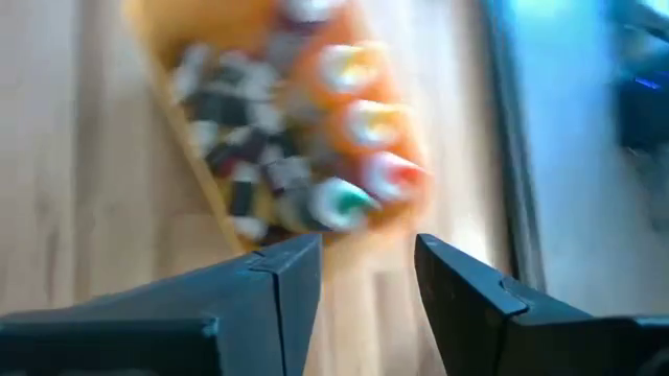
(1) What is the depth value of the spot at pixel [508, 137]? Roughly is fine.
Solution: It's about 0.40m away.
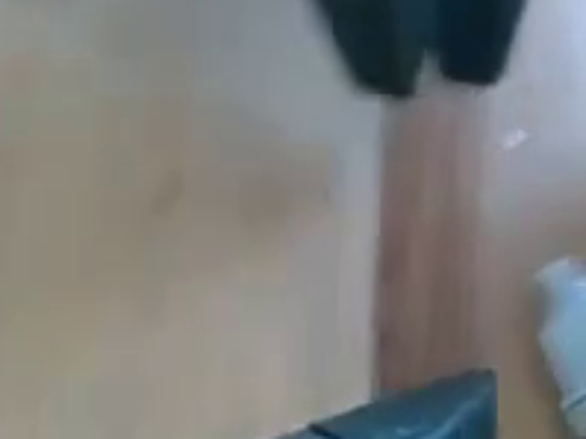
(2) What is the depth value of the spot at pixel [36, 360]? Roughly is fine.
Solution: It's about 0.13m away.
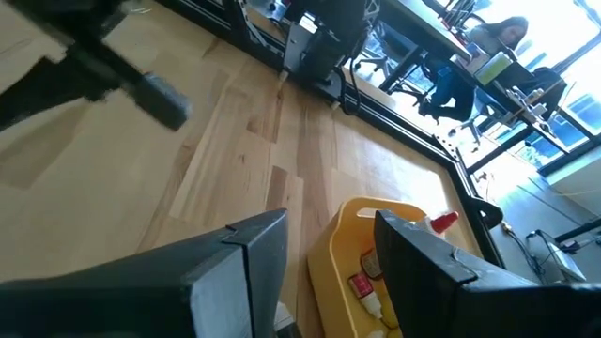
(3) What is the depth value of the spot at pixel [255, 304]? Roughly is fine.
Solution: It's about 0.06m away.
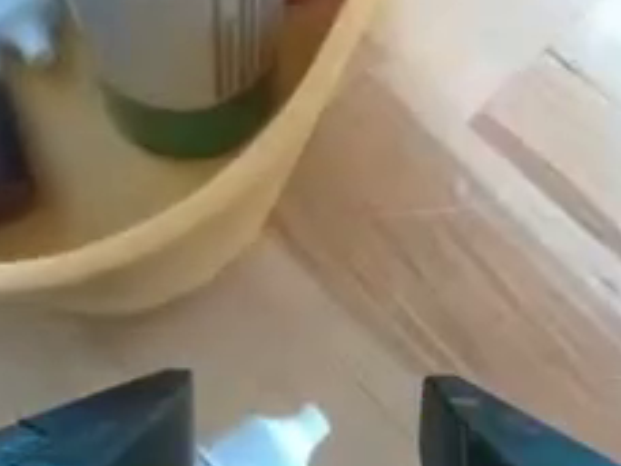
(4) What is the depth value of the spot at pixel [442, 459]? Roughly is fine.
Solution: It's about 0.10m away.
